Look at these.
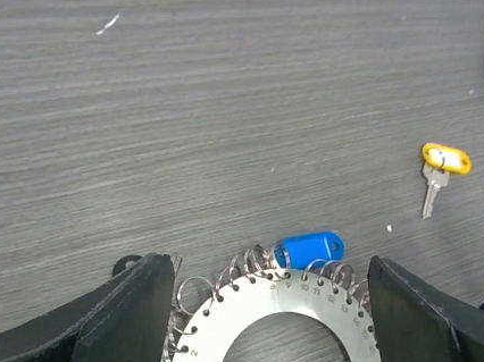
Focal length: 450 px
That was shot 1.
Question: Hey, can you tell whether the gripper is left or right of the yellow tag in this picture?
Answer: Left

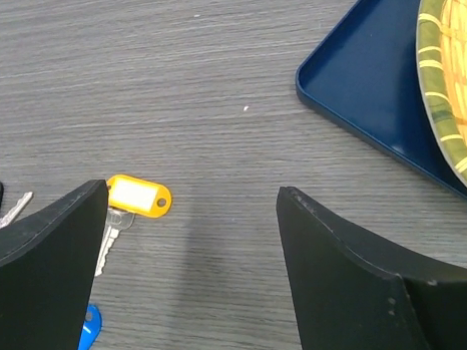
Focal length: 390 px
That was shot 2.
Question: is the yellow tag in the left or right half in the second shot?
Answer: Left

